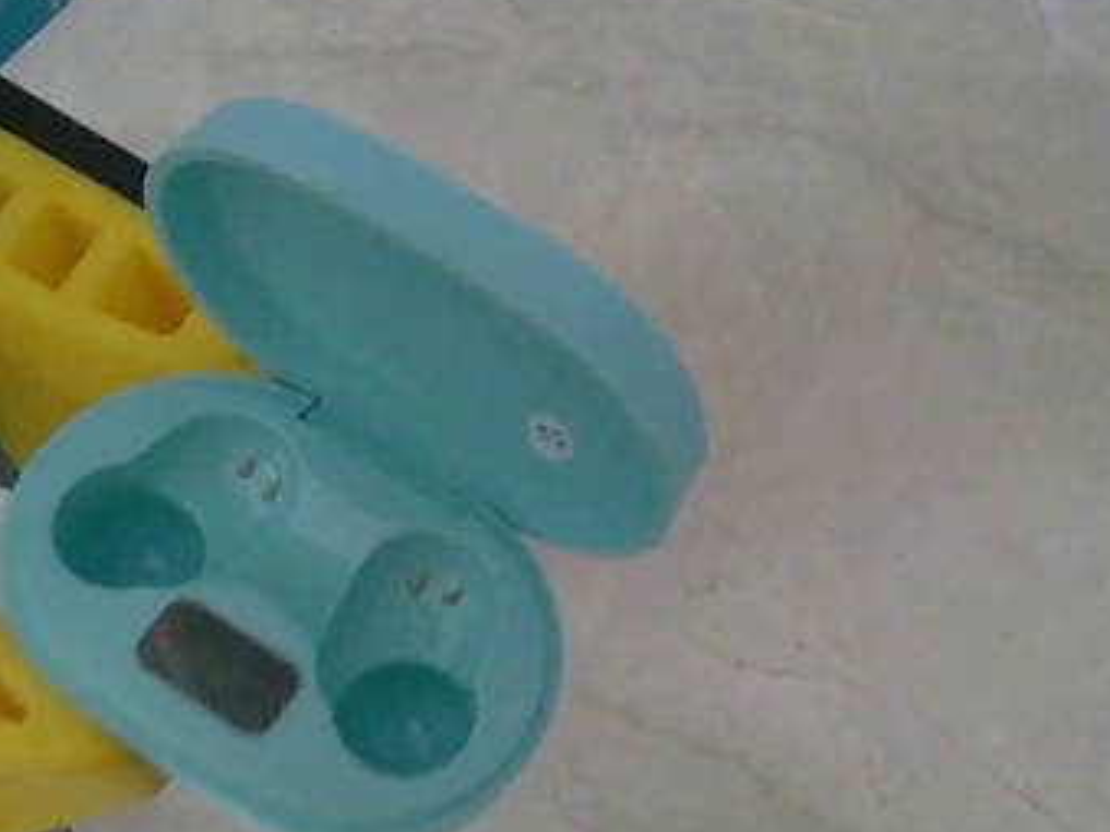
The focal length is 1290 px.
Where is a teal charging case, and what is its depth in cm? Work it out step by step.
Pixel: (270, 574)
Endpoints: (160, 765), (494, 209)
Apparent span = sqrt((494 - 160)^2 + (765 - 209)^2) = 649 px
Actual span: about 5.9 cm
Distance = focal length * actual span / apparent span = 1290 * 5.9 / 649 = 11.7 cm
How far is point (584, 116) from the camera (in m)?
0.464
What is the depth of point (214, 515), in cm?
13.4
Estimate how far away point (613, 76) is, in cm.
46.5
